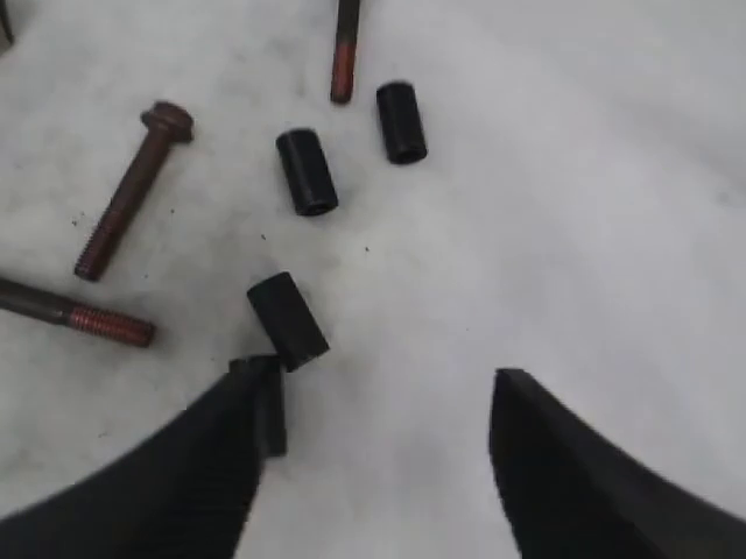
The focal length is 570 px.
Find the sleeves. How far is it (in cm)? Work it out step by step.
Position in the image: (305, 170)
Endpoints: (295, 130), (319, 215)
Apparent span = sqrt((319 - 295)**2 + (215 - 130)**2) = 88 px
Real span ~ 3.5 cm
Depth = focal length * real span / apparent span = 570 * 3.5 / 88 = 22.7 cm
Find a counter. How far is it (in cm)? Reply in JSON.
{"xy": [583, 175], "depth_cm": 28.2}
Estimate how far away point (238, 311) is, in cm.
21.8
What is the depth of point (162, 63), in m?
0.238
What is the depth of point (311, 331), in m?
0.210
